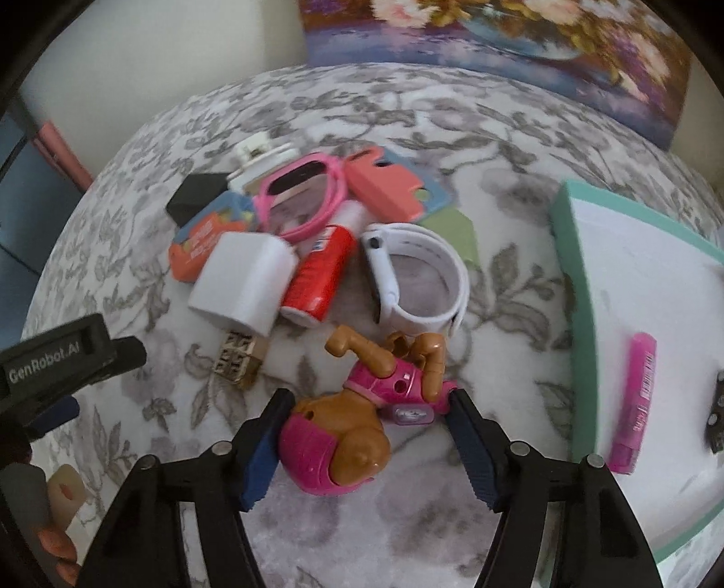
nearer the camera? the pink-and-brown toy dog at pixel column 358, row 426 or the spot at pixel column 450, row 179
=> pink-and-brown toy dog at pixel column 358, row 426
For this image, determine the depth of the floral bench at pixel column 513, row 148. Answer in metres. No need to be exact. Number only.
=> 0.18
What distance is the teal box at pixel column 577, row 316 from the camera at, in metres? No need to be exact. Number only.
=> 0.11
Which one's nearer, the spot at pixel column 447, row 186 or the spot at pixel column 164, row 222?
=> spot at pixel column 447, row 186
